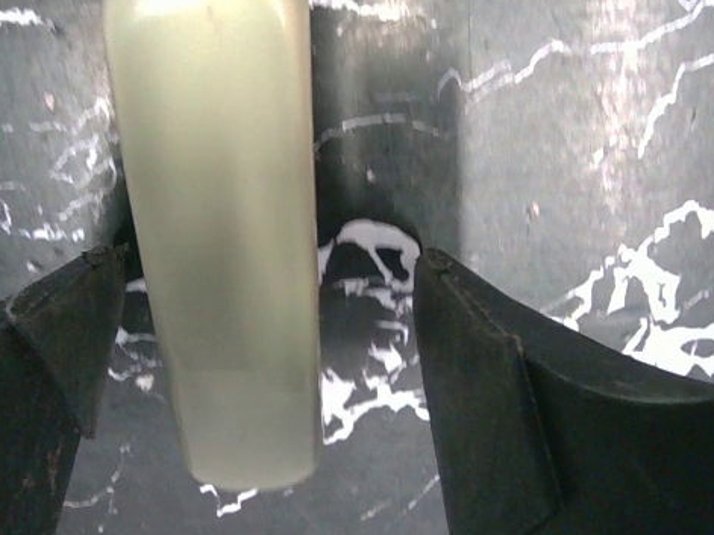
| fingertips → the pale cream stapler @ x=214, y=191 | 4.2 cm. |
